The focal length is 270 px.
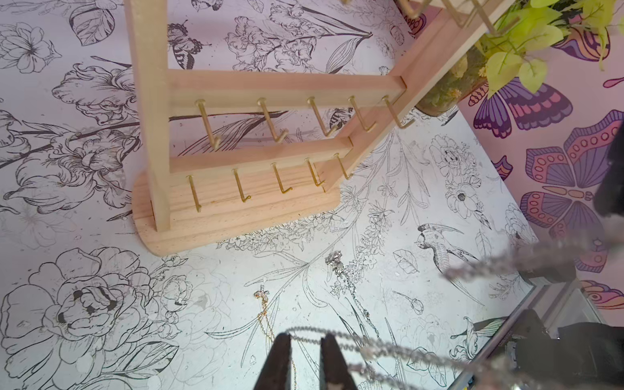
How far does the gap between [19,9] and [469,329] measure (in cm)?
69.7

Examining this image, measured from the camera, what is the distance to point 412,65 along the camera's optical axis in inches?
9.29

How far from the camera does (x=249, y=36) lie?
44.2 centimetres

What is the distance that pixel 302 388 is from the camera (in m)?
0.29

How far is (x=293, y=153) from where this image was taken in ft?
0.90

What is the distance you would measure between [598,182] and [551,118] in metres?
0.14

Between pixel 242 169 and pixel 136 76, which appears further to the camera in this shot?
pixel 242 169

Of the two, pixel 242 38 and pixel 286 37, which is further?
pixel 286 37

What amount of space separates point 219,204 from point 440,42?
0.26 metres

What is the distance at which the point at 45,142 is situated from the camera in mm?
267

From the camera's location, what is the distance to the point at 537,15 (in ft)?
1.38

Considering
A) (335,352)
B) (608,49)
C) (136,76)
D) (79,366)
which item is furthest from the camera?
(608,49)

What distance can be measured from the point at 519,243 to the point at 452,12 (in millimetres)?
555

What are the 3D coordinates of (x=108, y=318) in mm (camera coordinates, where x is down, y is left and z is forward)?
(103, 182, 239)

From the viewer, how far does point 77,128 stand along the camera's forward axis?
11.17 inches

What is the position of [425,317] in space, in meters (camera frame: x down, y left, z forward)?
(0.162, -0.159, 0.386)

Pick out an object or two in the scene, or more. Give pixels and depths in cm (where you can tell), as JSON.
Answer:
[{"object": "necklace", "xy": [374, 348]}, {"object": "pendant chain", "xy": [335, 261]}, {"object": "cross chain", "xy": [263, 293]}, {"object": "counter", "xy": [39, 217], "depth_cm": 24.4}, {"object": "stand", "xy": [269, 88], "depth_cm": 17.7}]

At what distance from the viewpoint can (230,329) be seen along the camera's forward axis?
278 mm
